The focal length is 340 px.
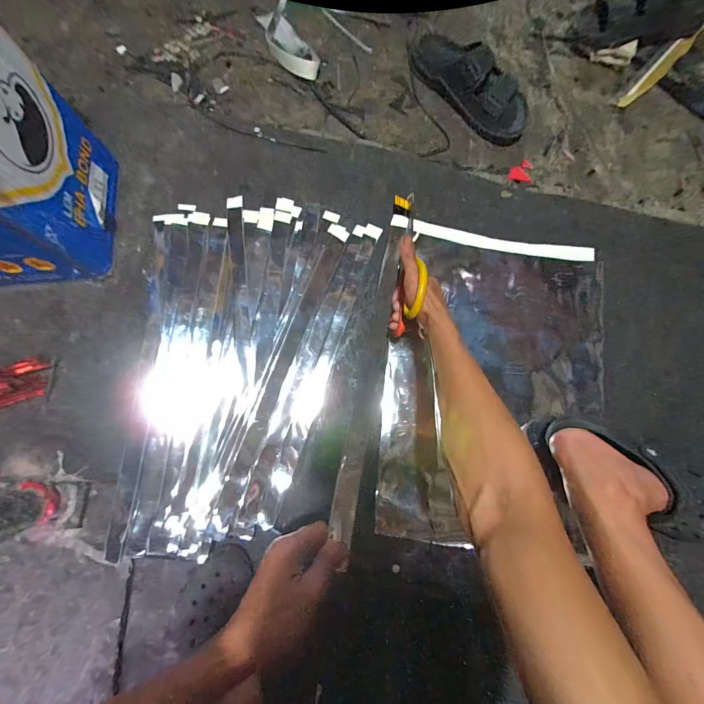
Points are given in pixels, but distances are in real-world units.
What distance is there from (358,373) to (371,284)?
15.6 centimetres

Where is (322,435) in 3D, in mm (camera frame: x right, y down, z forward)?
(-45, 131, 526)

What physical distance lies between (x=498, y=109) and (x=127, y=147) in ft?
2.299

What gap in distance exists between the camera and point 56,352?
1.744 ft

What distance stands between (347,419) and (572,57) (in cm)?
89.3

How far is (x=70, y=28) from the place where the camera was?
675mm

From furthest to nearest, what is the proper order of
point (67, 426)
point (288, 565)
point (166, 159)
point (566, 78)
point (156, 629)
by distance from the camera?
point (566, 78), point (166, 159), point (67, 426), point (156, 629), point (288, 565)

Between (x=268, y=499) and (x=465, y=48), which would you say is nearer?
(x=268, y=499)

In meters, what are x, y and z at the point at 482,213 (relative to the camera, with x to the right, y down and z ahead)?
(0.234, -0.248, 0.603)

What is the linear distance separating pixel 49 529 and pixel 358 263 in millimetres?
593

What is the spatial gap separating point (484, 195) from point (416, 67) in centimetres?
32.8

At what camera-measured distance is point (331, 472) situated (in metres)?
0.518

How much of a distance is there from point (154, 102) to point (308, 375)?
1.986ft

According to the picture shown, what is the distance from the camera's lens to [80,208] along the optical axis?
1.639 ft

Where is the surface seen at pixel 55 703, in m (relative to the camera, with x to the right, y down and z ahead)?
(-0.368, 0.436, 0.418)

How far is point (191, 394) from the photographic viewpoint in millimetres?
522

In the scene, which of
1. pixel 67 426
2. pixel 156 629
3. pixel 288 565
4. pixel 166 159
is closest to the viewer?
pixel 288 565

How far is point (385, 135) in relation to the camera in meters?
0.661

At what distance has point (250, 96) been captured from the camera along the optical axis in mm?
652

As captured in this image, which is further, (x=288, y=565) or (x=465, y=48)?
(x=465, y=48)

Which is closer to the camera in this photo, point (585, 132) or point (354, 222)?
point (354, 222)

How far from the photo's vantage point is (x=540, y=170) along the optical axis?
653mm

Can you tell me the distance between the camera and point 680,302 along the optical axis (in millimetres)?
563
